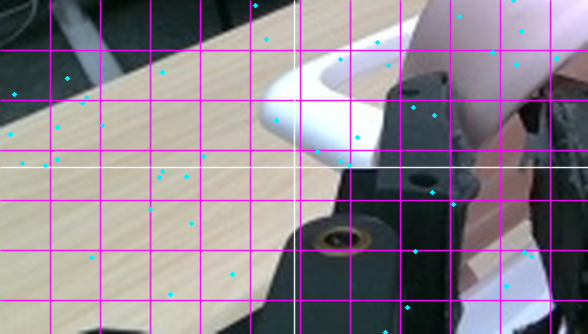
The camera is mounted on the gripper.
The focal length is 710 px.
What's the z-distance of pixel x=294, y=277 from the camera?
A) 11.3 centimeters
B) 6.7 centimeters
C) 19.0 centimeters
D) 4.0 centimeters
B
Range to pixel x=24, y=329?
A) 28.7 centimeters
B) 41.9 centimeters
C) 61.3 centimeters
B
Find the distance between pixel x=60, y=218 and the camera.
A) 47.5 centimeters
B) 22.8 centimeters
A
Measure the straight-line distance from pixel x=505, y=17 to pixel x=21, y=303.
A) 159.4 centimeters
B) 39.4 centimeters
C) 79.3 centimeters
B
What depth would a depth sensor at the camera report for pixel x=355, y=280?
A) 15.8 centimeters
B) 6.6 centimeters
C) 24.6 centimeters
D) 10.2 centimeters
B
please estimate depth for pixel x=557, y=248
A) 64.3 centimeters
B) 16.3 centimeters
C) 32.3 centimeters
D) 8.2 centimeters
D
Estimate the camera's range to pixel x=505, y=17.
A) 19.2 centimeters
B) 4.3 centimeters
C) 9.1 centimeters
C
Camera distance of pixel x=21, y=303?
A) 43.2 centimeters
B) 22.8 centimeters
A
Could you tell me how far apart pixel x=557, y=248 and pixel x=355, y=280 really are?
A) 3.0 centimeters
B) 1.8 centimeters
A
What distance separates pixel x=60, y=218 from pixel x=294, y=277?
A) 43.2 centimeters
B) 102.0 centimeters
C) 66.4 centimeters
A
